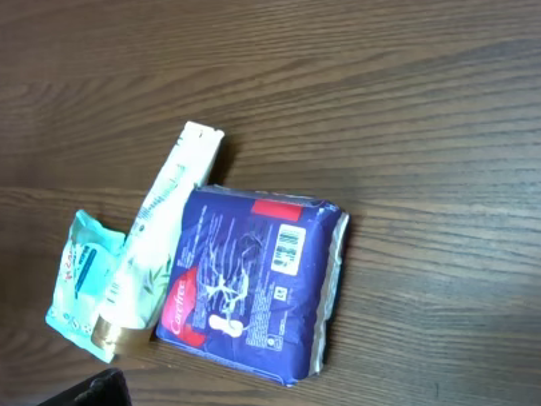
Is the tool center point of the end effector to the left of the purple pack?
no
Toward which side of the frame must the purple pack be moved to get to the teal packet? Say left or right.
left
